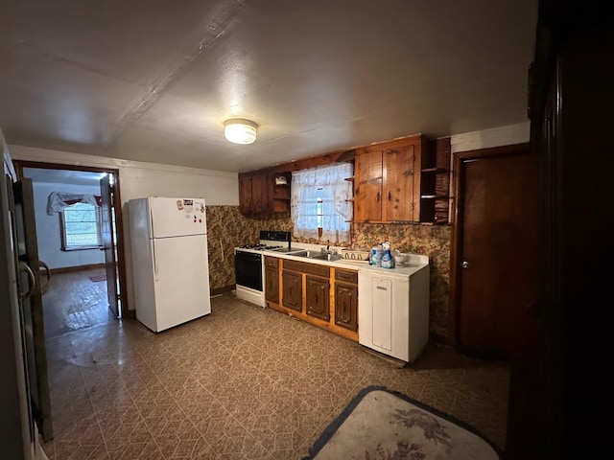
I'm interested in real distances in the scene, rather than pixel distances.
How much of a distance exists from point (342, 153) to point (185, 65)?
2.16m

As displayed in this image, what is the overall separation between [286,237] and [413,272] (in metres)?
2.35

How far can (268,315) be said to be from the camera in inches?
143

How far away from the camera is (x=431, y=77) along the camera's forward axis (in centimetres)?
150

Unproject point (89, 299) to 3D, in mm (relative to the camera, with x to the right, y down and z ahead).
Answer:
(-3954, 1266, 4551)

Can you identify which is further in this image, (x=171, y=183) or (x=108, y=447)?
(x=171, y=183)

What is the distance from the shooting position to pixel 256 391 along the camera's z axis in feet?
6.88

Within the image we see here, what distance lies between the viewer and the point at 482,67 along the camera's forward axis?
1.40 meters

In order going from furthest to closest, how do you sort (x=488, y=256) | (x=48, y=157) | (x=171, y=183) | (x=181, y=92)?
(x=171, y=183) → (x=48, y=157) → (x=488, y=256) → (x=181, y=92)

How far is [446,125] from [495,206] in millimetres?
947

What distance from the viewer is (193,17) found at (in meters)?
1.02

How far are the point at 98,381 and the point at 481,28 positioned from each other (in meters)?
3.66

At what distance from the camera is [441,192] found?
107 inches

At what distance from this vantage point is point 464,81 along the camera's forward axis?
5.12 ft

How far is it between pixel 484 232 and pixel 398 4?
2300 millimetres

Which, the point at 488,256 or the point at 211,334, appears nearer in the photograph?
the point at 488,256

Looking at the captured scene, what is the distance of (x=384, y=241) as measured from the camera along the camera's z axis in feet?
10.4

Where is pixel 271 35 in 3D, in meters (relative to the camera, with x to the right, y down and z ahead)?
(-0.16, -0.88, 1.13)

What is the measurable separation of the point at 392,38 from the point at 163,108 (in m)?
1.63

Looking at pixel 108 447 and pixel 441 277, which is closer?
pixel 108 447

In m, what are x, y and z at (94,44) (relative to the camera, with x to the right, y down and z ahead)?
(-0.98, -0.86, 1.16)

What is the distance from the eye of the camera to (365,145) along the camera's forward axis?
294cm

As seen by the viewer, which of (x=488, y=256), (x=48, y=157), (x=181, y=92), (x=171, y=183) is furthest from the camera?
(x=171, y=183)
